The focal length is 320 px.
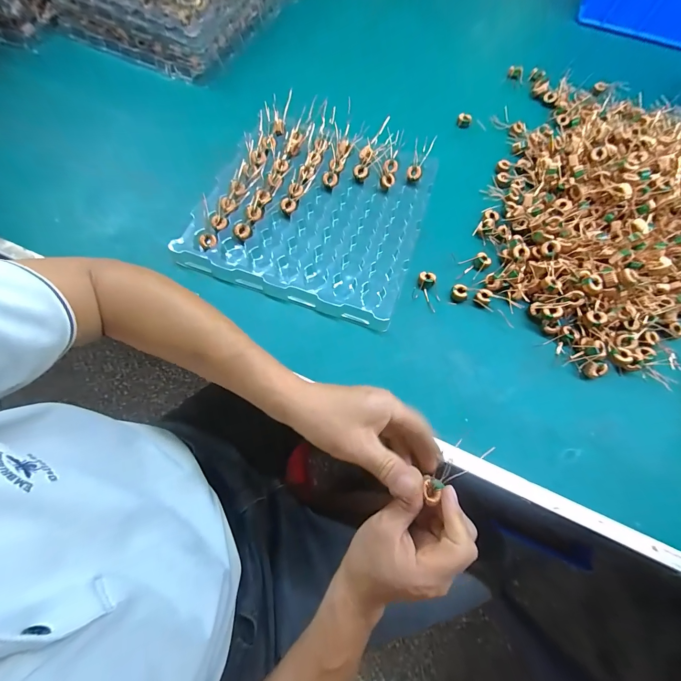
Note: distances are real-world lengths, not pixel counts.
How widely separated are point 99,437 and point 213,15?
24.58 inches

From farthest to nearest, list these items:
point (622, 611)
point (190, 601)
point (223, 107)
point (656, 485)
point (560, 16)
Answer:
point (560, 16) > point (622, 611) > point (223, 107) > point (656, 485) > point (190, 601)

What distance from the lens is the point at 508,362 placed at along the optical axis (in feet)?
1.278

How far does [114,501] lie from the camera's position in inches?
10.03

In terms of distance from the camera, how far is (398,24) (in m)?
0.951

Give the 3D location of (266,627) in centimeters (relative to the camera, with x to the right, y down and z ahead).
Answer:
(-8.7, 33.8, 37.6)

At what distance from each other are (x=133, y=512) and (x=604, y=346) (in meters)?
0.512

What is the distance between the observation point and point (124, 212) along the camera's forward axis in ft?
1.457

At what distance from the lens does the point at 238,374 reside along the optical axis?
28.8cm

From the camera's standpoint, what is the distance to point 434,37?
40.42 inches

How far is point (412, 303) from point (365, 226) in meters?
0.127

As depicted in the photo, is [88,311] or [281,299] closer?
[88,311]

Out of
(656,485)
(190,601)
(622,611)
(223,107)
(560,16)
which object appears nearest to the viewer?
(190,601)

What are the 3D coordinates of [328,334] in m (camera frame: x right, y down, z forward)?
(-0.015, -0.008, 0.402)

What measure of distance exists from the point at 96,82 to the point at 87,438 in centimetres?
61.9

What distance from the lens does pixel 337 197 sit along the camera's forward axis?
0.454 metres

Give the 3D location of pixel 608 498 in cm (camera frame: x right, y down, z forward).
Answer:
(28.0, 16.6, 33.5)

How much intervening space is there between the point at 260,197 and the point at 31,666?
454 mm

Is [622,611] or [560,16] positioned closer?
[622,611]

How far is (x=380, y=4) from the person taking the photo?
2.861 ft

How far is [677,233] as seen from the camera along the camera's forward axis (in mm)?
411

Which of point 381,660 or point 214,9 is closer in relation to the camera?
point 214,9

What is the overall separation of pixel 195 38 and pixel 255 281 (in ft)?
1.345
